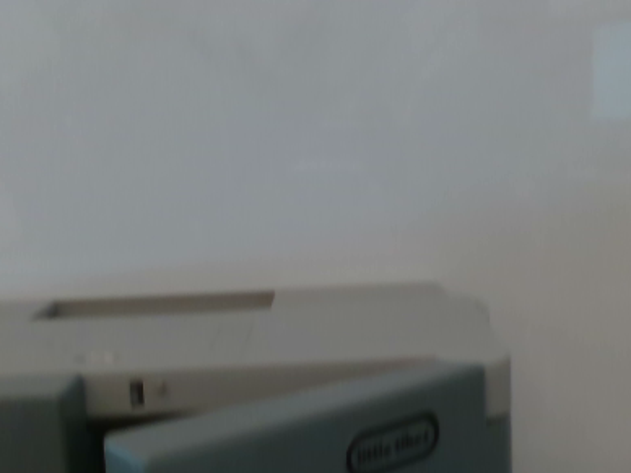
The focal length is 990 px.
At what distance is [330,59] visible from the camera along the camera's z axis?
49.7cm

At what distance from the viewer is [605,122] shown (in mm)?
495

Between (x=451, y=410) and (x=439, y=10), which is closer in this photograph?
(x=451, y=410)

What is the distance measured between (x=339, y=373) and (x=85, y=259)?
0.210 meters

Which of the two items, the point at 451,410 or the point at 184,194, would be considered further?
the point at 184,194

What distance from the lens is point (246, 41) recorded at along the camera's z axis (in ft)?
1.634

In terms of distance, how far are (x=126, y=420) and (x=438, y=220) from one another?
8.37 inches

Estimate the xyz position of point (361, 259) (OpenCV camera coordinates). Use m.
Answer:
(0.024, 0.012, 0.510)

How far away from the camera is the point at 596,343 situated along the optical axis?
1.681 feet

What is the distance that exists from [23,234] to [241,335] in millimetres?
170

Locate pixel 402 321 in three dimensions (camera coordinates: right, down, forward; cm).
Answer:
(3.6, 3.5, 41.4)

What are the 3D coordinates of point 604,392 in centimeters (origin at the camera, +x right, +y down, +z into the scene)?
(15.2, 8.2, 51.7)

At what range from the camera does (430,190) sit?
0.503 meters

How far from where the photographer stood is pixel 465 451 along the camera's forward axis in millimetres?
345

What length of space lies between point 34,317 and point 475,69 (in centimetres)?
24.4

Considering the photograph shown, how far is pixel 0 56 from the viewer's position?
50.5cm

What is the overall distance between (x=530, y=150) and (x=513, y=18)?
0.210 feet

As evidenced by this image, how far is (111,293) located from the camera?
0.518 metres

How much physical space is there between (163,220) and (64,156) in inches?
2.30

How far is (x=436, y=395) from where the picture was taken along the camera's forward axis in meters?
0.336

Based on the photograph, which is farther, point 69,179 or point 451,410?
point 69,179
